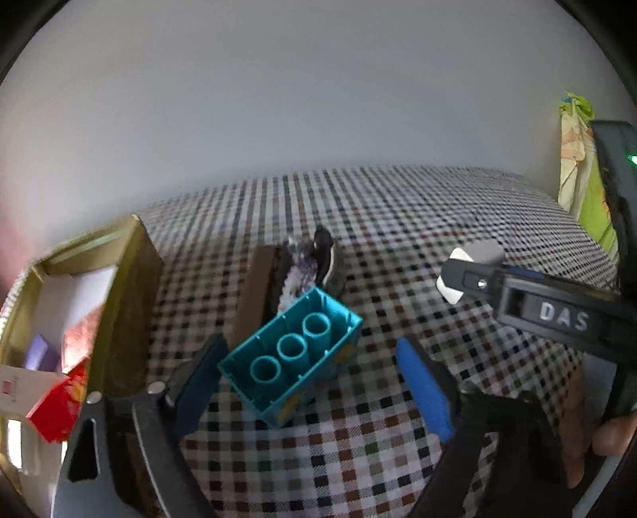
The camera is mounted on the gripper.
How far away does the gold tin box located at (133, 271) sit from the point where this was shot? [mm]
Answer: About 145 millimetres.
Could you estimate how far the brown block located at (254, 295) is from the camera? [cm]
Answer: About 14.4 centimetres.
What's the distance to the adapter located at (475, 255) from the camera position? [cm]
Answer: About 12.3 centimetres.
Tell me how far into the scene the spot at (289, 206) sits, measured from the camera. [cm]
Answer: About 26.1 centimetres.
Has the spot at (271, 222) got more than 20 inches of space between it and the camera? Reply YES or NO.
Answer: NO.
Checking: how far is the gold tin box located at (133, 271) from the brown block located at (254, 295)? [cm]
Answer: About 9.9 centimetres.
